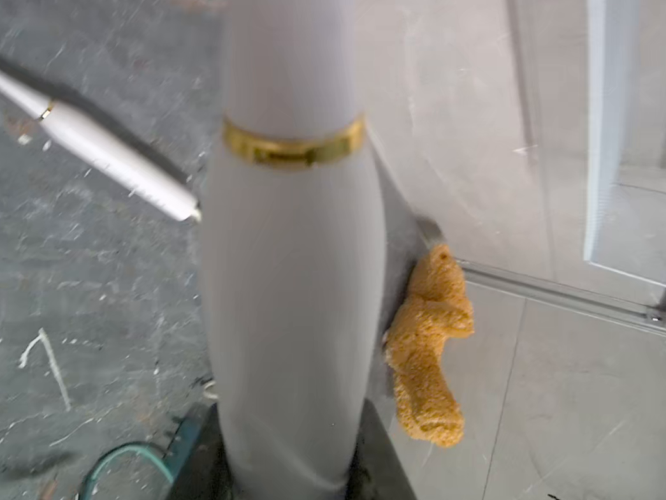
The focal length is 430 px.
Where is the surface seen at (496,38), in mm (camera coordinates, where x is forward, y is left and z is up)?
(423, -162, 199)

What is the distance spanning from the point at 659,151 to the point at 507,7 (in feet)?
0.78

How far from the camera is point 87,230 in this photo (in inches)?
11.96

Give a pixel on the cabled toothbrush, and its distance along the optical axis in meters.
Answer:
(93, 147), 0.275 meters

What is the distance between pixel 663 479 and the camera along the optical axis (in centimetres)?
78.1

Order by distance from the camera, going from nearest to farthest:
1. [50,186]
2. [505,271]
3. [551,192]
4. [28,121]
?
[28,121] < [50,186] < [551,192] < [505,271]

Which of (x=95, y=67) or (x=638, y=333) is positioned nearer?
(x=95, y=67)

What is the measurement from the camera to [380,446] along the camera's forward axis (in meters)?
0.09

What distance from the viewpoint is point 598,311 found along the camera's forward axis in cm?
89.1

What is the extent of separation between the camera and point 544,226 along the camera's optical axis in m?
0.73

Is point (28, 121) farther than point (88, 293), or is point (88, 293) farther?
point (88, 293)

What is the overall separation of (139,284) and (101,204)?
0.247 feet

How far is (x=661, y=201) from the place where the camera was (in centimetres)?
50.0

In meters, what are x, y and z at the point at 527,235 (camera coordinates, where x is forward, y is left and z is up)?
(0.780, -0.332, 0.029)

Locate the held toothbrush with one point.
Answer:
[290,286]

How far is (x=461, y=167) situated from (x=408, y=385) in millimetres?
343

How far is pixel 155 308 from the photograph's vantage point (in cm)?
37.2

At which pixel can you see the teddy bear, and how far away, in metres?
[430,344], 0.767 metres

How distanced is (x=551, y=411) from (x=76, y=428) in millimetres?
818

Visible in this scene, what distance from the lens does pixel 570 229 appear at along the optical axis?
70.8 cm
